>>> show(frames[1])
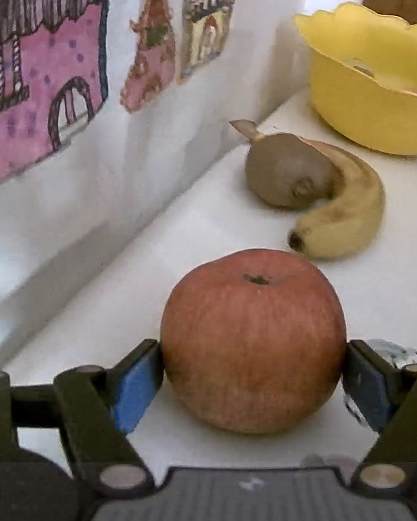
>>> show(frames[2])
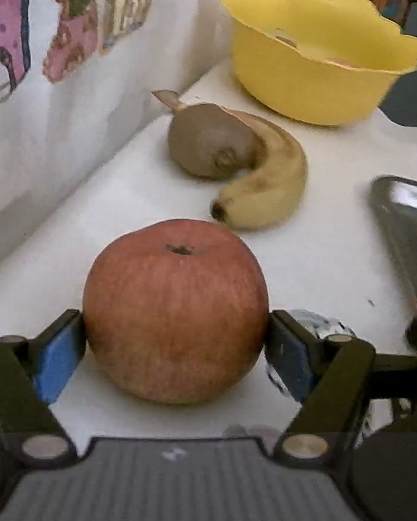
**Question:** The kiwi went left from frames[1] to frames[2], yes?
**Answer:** yes

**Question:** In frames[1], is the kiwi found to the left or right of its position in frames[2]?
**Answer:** right

